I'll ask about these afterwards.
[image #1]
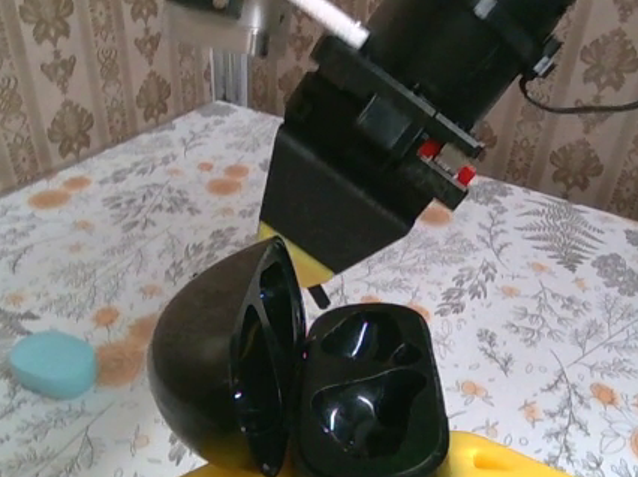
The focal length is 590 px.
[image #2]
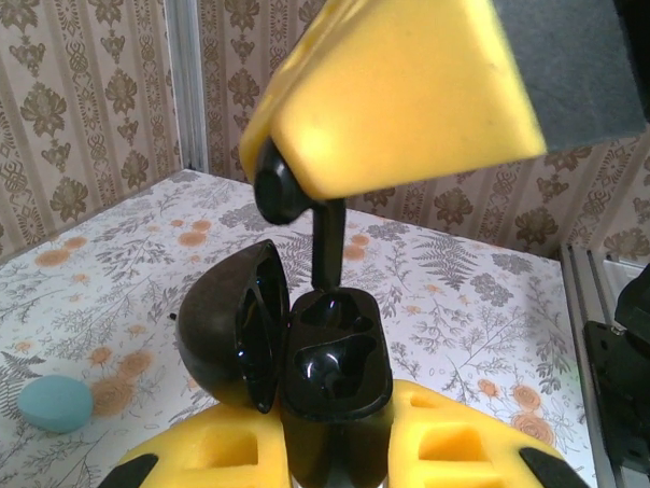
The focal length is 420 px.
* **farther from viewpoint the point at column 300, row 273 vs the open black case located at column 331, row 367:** point at column 300, row 273
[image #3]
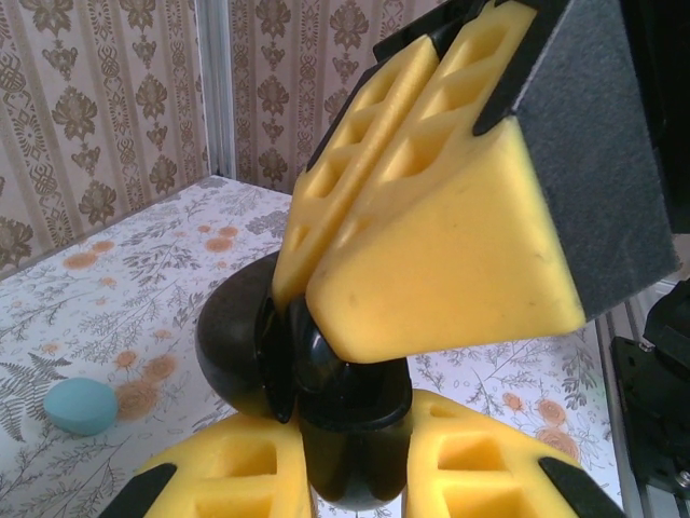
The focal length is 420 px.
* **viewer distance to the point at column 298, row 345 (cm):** 7
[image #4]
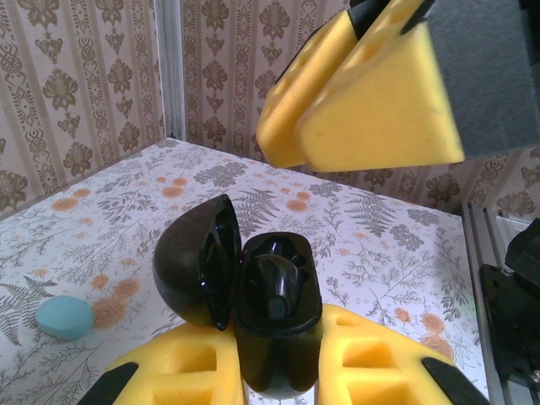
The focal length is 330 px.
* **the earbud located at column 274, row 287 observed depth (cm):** 7
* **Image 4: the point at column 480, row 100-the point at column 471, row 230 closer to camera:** point at column 480, row 100
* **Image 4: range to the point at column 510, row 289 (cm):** 42
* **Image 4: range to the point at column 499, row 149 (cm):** 8
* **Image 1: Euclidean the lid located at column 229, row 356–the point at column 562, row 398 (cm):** 43
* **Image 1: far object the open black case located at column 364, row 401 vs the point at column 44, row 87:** point at column 44, row 87
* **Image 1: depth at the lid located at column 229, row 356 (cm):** 7
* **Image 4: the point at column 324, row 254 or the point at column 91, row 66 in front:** point at column 324, row 254
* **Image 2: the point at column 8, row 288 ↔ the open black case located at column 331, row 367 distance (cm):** 57
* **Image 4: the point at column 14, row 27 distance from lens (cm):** 49
